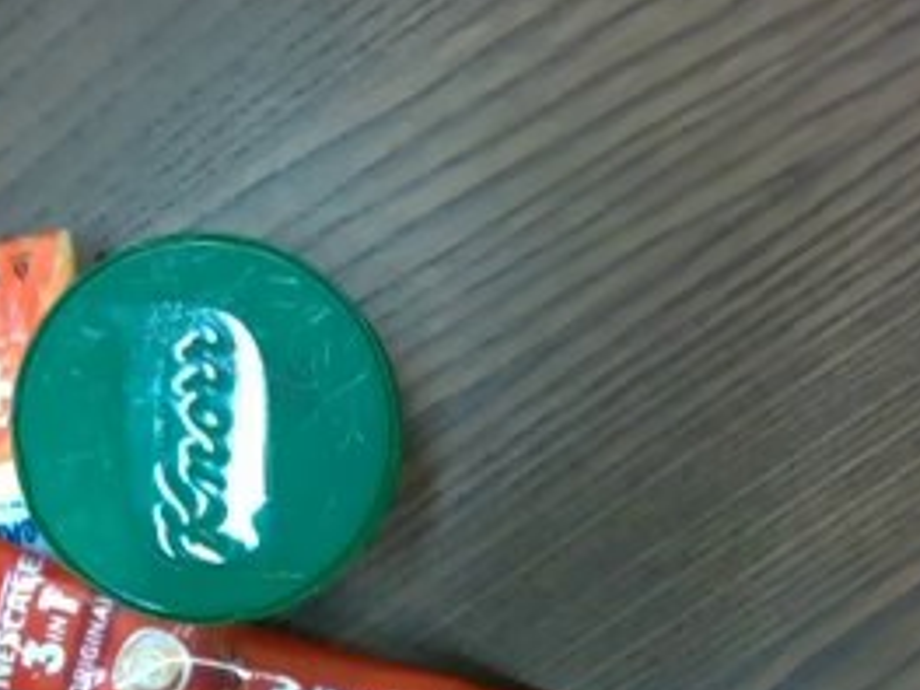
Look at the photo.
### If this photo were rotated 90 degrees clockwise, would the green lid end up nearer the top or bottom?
top

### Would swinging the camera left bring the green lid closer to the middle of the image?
yes

